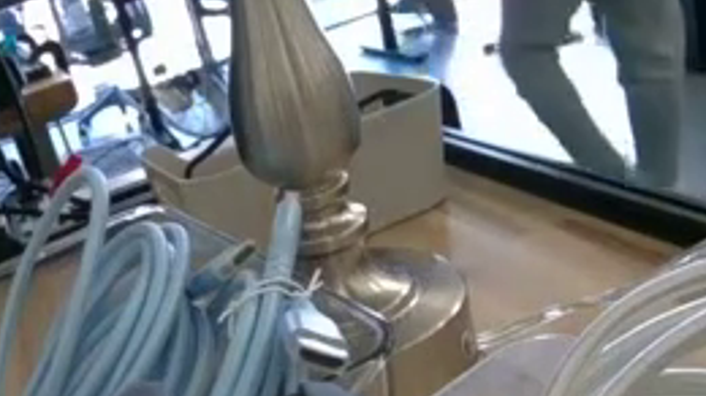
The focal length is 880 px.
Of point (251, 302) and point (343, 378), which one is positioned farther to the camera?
point (251, 302)

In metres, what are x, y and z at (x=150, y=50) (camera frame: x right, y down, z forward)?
(-1.053, -0.768, 4.545)

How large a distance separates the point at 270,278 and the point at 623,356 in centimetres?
11.3

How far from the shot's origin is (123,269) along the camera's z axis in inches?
13.62

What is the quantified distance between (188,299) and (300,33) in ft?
0.430

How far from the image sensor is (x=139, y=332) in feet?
1.048

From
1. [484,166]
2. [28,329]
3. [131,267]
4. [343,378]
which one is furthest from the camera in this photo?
[484,166]

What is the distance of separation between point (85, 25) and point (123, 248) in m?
4.365

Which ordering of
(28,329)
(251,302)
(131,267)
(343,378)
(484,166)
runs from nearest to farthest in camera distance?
(343,378), (251,302), (131,267), (28,329), (484,166)

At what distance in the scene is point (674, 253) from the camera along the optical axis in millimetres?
503

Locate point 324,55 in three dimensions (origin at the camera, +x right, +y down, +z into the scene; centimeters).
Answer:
(-1.5, -6.3, 40.4)

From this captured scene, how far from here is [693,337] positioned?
26.0 centimetres

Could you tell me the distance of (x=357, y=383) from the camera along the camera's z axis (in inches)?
10.40

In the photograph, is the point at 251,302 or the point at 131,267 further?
the point at 131,267

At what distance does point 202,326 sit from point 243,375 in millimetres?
63

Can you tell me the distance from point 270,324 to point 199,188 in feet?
0.915

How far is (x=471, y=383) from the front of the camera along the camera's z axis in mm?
290

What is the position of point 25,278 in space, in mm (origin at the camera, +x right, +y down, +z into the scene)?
(-164, 39, 421)

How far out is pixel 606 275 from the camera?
497mm

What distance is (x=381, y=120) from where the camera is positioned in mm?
597

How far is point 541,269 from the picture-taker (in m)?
0.520

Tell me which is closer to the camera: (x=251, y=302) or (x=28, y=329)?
(x=251, y=302)

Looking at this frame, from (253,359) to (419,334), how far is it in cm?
14.8
